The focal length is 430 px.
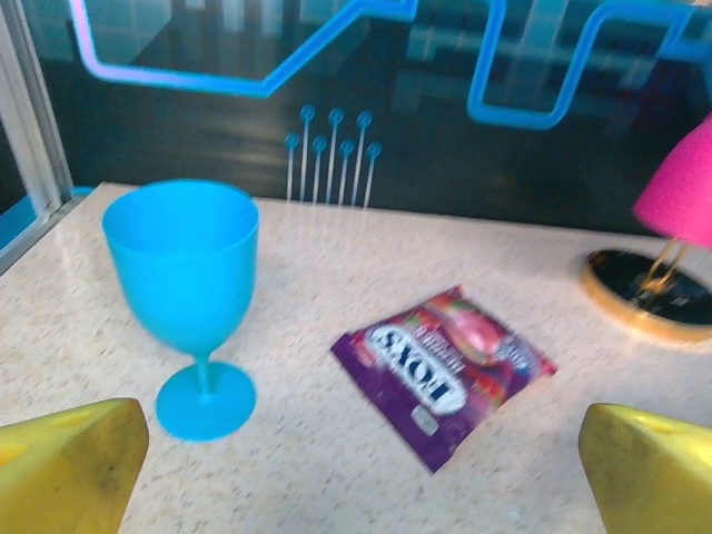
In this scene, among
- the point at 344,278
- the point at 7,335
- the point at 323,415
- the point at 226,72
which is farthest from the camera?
the point at 226,72

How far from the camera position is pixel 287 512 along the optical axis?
277mm

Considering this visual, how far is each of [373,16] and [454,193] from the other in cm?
25.4

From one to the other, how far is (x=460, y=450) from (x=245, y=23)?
498 mm

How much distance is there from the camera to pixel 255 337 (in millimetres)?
398

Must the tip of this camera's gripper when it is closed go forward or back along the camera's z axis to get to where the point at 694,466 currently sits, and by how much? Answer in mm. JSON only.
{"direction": "back", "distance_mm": 28}

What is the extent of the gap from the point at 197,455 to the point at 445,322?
230mm

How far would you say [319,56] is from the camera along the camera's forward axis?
51.7 centimetres

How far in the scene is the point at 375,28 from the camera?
19.73 inches

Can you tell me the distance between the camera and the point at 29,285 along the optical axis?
419 mm

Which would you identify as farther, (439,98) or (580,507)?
(439,98)

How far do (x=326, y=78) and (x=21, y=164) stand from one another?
0.390 metres

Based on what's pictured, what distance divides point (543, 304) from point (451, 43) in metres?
0.324

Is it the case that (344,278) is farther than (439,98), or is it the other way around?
(439,98)

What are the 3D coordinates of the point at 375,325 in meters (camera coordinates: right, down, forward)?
(0.018, 0.054, 0.395)

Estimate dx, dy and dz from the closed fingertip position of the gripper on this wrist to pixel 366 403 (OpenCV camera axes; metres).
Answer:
(0.007, 0.078, 0.261)

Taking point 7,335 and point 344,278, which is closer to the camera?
point 7,335

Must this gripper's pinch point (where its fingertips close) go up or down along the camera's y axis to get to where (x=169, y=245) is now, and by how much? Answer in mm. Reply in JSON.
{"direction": "up", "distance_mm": 48}

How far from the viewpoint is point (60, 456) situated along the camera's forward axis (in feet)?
0.229

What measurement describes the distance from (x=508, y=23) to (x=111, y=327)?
21.04 inches

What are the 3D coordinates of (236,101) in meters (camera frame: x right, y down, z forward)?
(-0.151, -0.209, 0.547)

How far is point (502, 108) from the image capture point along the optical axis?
55.6 centimetres

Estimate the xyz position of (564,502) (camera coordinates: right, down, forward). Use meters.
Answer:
(0.148, 0.167, 0.304)

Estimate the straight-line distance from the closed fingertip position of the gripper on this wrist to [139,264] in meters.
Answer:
0.162

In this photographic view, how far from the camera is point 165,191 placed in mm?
265

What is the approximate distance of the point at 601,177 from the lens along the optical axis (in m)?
0.614

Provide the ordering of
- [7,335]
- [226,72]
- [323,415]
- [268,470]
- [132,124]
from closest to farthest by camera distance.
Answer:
[268,470], [323,415], [7,335], [226,72], [132,124]
